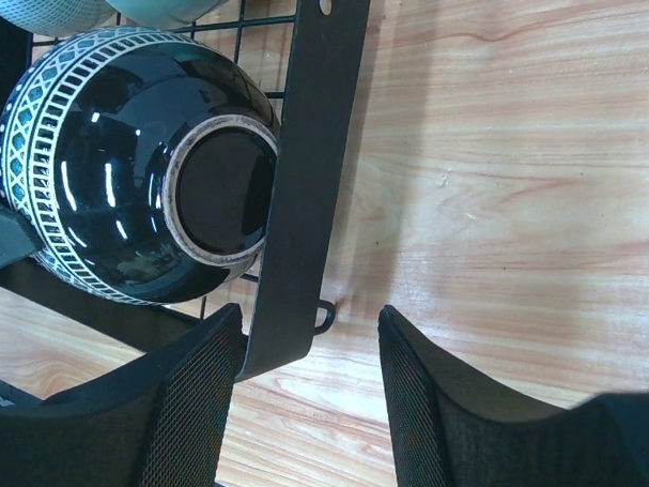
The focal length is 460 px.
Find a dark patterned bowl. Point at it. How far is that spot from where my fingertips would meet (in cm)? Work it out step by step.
Where the fingertips would meet: pixel (308, 315), depth ≈ 14.9 cm
Dark patterned bowl: pixel (137, 134), depth ≈ 14.3 cm
Forward = object depth − fingertip depth = 14.3 − 14.9 = -0.6 cm
Right of the fingertips ≈ -5.3 cm
Down from the fingertips ≈ -5.7 cm
Straight-line distance = √(forward² + right² + down²) = √((-0.6)² + (-5.3)² + (-5.7)²) = 7.8 cm
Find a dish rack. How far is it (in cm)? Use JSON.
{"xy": [317, 143], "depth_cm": 18.2}
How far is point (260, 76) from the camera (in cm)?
25.8
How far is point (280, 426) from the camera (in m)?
0.259
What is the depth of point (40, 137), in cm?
14.3
